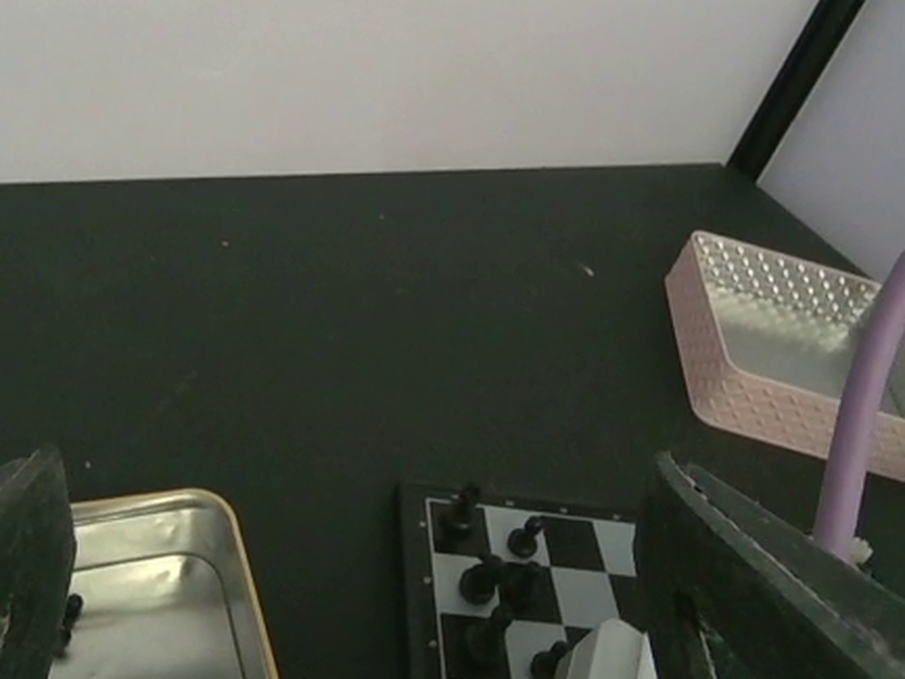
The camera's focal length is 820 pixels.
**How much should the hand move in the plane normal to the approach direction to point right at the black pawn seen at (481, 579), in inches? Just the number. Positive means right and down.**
2.3, 10.0

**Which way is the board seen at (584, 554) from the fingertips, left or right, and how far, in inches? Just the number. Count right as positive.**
4.7

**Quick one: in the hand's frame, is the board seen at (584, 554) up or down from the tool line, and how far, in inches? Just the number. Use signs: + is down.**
10.7

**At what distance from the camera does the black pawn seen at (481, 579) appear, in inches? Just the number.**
15.5

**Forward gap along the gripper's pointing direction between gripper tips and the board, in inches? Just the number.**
9.6

